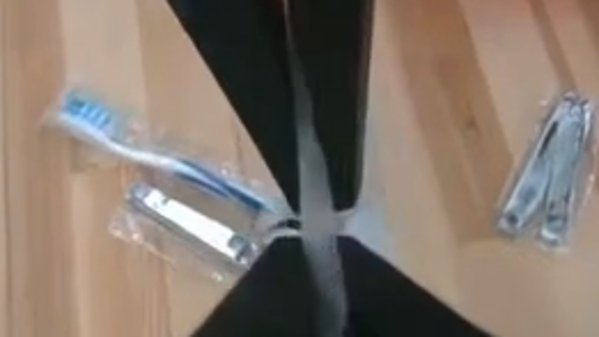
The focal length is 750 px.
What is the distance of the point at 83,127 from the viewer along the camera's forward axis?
388 mm

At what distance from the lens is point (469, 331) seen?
75mm

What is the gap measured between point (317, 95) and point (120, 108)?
298mm

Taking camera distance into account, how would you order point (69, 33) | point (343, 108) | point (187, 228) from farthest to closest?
point (69, 33), point (187, 228), point (343, 108)

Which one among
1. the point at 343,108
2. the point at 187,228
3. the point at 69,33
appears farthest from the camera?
the point at 69,33

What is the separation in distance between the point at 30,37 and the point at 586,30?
308mm

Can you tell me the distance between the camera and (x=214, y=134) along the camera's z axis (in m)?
0.388

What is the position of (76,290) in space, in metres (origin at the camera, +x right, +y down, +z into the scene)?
(-0.109, 0.059, 0.360)

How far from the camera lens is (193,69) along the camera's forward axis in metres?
0.404

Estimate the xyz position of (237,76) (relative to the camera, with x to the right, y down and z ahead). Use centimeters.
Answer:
(-1.0, -1.5, 11.6)

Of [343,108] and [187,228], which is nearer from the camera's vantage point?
[343,108]

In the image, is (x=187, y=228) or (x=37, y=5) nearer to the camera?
(x=187, y=228)

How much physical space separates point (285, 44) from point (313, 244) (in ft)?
0.110

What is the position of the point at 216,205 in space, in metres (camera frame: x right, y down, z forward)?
(-0.042, 0.018, 0.370)

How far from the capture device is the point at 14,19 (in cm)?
42.2

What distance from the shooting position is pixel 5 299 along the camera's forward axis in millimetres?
360

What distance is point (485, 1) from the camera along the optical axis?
1.360 feet

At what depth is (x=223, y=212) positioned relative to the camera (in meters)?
0.368

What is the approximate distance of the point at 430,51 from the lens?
0.404 m

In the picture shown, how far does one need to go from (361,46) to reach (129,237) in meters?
0.276
